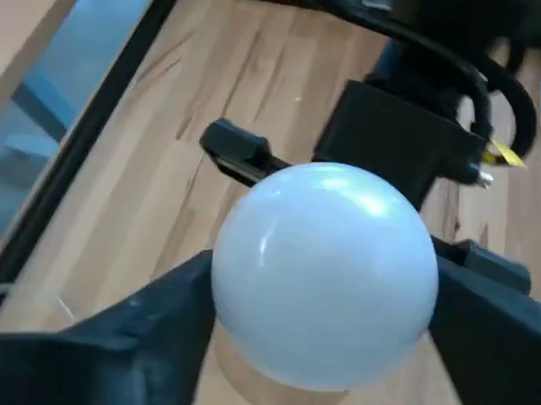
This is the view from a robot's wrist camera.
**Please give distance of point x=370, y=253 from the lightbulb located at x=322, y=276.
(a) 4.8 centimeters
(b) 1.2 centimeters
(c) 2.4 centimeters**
b

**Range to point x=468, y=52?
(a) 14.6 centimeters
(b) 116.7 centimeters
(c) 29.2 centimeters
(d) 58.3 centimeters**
a

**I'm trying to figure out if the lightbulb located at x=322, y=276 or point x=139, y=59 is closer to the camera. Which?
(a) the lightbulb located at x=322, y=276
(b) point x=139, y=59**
a

